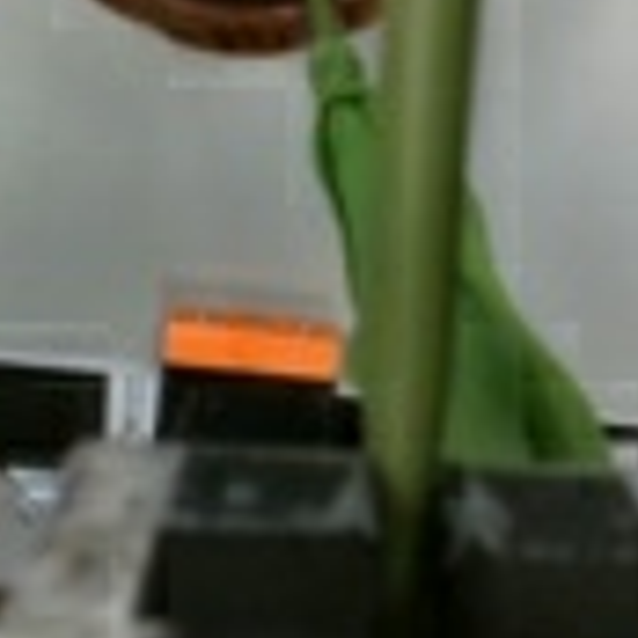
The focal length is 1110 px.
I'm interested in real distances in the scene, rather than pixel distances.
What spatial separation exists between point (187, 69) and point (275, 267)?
6.7 centimetres

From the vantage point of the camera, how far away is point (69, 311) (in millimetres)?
374

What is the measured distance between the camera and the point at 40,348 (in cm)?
37.9

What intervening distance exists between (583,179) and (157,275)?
0.141 metres

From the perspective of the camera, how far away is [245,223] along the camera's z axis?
36.4cm

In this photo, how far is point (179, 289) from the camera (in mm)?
371

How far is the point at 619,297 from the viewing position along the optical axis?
36.8 centimetres

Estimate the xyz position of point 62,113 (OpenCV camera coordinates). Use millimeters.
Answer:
(-79, -63, 354)

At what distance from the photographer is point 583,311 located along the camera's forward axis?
37.0 centimetres

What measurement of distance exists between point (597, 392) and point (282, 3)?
0.724 feet

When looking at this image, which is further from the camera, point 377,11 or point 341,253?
point 341,253

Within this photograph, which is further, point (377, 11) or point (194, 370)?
point (194, 370)

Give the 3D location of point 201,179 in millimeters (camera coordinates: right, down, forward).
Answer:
(-37, -44, 359)

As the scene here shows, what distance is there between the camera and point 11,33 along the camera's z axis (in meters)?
0.347

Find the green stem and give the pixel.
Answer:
(421, 282)

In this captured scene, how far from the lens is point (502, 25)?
340mm
